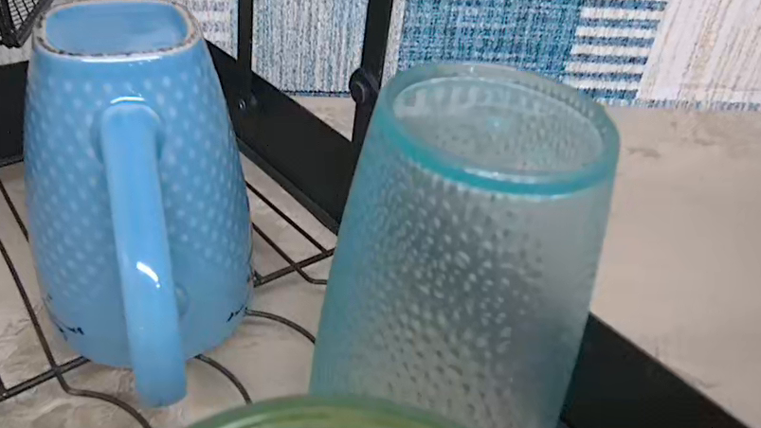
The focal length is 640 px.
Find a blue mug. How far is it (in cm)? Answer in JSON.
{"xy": [134, 179], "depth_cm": 18.2}
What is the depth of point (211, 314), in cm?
23.4
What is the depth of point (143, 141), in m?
0.184
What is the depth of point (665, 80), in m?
0.529
